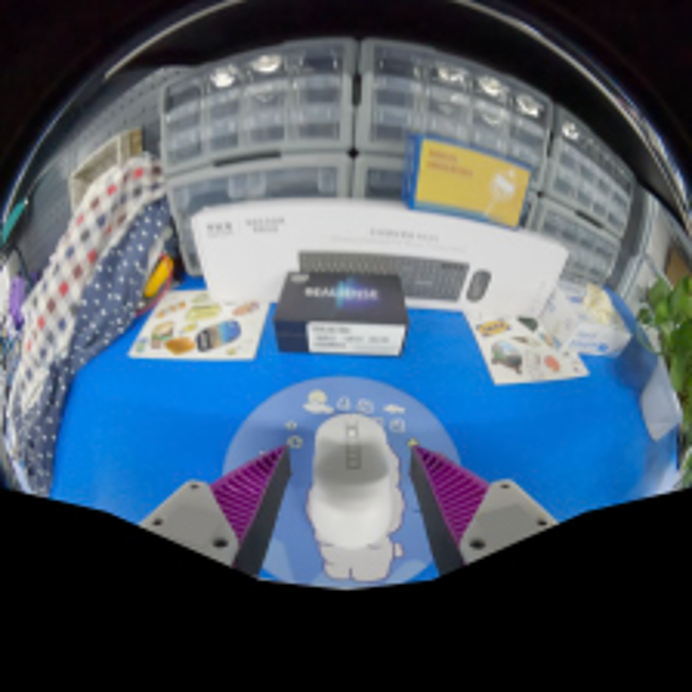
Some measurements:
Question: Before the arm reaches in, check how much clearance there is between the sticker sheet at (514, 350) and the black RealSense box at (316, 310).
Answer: Approximately 11.2 cm.

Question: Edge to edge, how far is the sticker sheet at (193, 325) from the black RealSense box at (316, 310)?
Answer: Approximately 3.1 cm.

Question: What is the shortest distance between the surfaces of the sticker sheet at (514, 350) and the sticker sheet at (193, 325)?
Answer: Approximately 28.2 cm.

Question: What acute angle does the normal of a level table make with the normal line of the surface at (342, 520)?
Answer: Approximately 45°.

